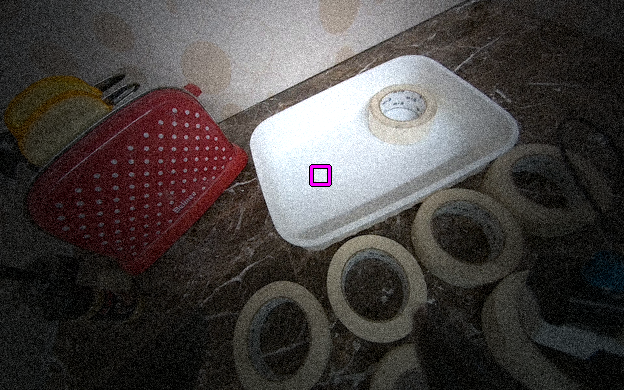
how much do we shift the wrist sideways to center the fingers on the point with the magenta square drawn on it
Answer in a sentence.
19 millimeters right to line up with the point with the magenta square drawn on it.
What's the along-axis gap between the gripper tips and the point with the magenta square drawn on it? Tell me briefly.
Around 306 millimeters to go.
